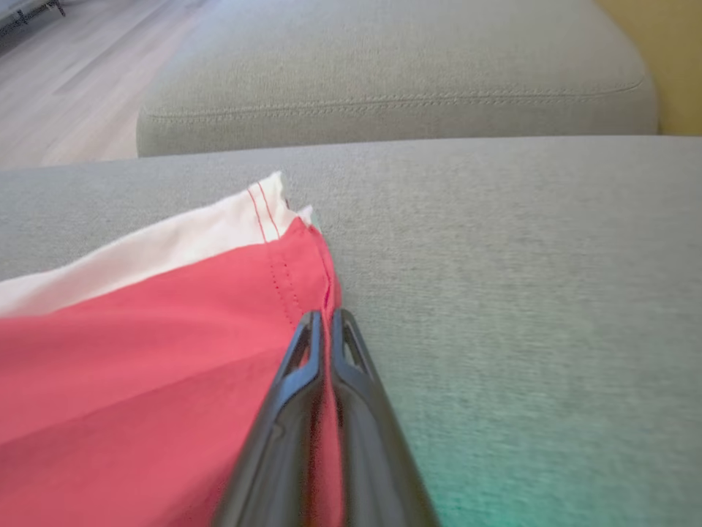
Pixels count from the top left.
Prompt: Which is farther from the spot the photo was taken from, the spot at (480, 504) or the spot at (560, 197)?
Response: the spot at (560, 197)

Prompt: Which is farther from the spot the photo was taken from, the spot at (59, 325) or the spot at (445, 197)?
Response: the spot at (445, 197)

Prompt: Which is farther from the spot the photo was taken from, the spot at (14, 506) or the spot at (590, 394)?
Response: the spot at (590, 394)

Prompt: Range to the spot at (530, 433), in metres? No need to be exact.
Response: about 0.11 m

